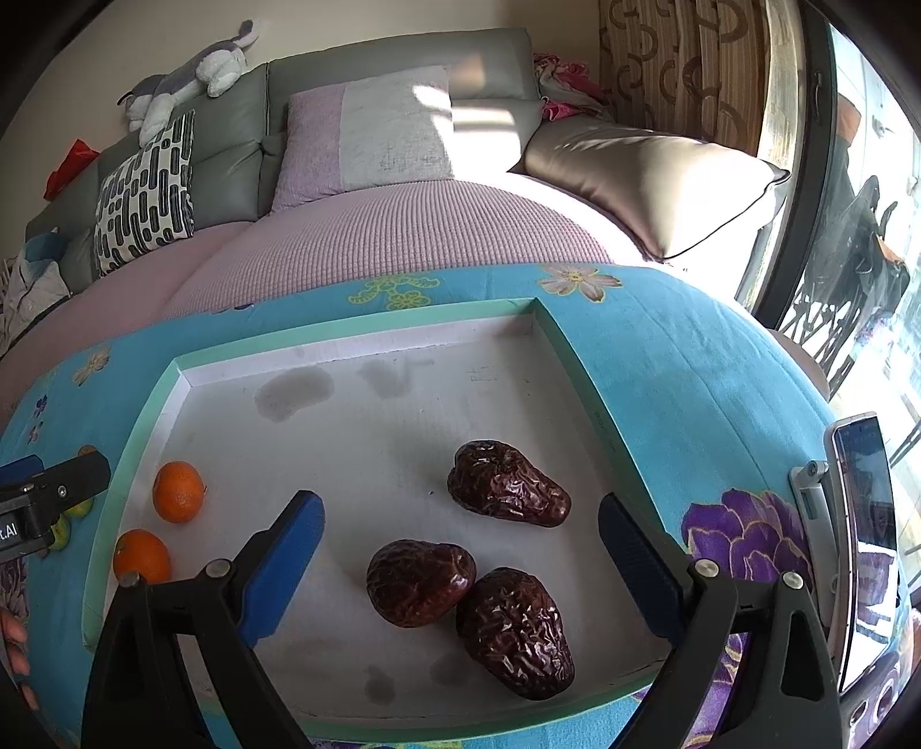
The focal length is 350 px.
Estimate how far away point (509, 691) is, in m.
0.102
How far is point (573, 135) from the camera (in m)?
0.597
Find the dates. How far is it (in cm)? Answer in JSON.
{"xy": [507, 484], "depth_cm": 14.1}
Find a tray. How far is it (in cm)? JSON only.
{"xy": [357, 427], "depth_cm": 19.9}
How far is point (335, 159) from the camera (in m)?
0.550
